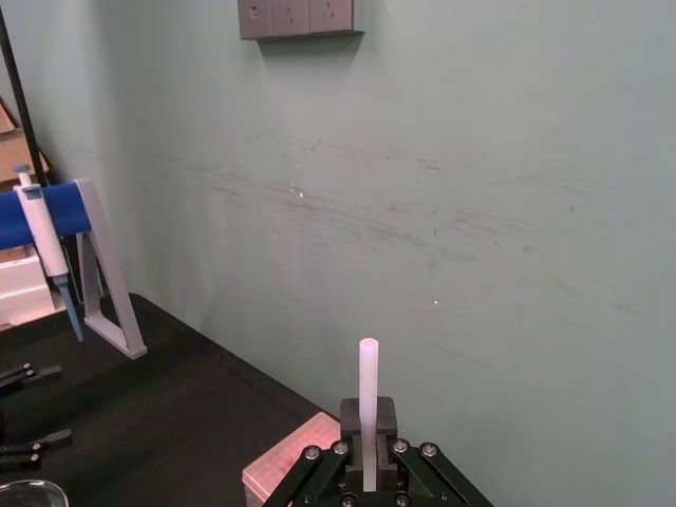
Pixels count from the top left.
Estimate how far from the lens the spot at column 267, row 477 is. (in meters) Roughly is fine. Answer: around 0.41 m
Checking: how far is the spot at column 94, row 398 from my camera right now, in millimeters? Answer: around 578 mm
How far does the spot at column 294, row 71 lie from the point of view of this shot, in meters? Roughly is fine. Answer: around 0.78 m
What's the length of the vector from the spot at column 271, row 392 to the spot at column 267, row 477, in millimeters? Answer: around 198 mm
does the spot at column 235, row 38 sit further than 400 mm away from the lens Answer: yes
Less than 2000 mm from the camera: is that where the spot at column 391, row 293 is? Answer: yes
